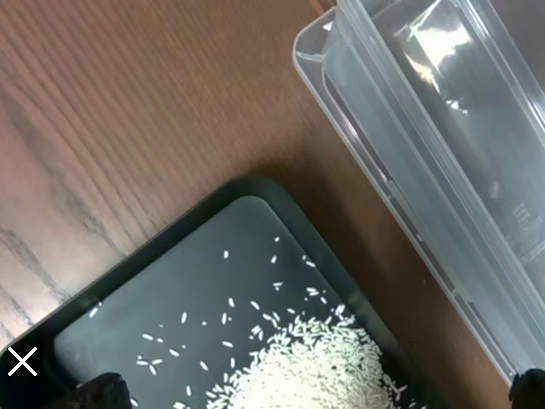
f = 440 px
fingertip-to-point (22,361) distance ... 22 centimeters.
